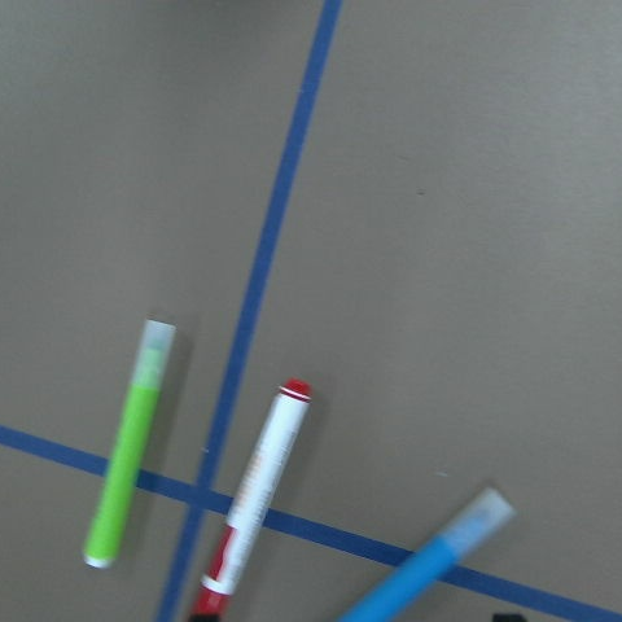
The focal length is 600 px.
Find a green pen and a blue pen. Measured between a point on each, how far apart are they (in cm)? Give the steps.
Green pen: pixel (108, 528), depth ≈ 31.4 cm
Blue pen: pixel (490, 511), depth ≈ 29.0 cm
Gap across the image ≈ 19.4 cm
Depth gap = 31.4 - 29.0 = 2.4 cm
Distance = √(gap across the image² + depth gap²) = √(19.4² + 2.4²) = 19.5 cm
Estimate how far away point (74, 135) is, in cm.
35.0
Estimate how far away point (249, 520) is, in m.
0.303
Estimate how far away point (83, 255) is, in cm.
34.2
